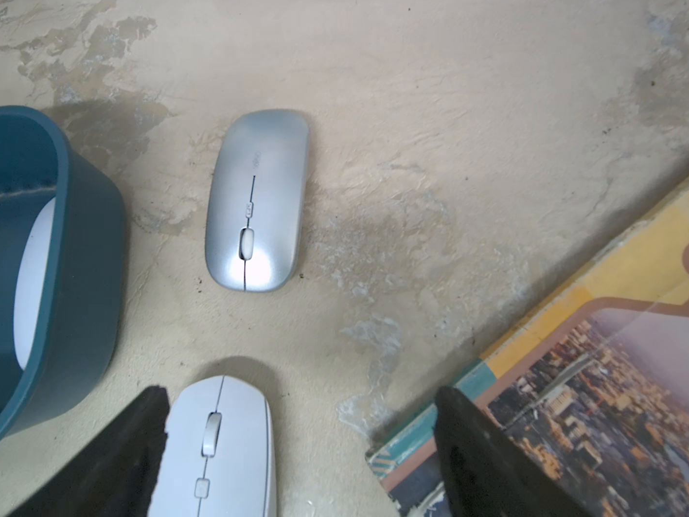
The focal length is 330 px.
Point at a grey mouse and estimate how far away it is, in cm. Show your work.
Location: (259, 177)
Edge pixels: (245, 290), (266, 110)
Apparent size = √((266 − 245)² + (290 − 110)²) = 181 px
Real size ≈ 10.7 cm
Depth = focal length × real size ÷ apparent size = 330 × 10.7 ÷ 181 = 19.5 cm
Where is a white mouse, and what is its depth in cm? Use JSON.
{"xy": [217, 477], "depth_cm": 14.9}
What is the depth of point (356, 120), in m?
0.22
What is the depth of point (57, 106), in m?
0.27
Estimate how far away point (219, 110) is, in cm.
24.0
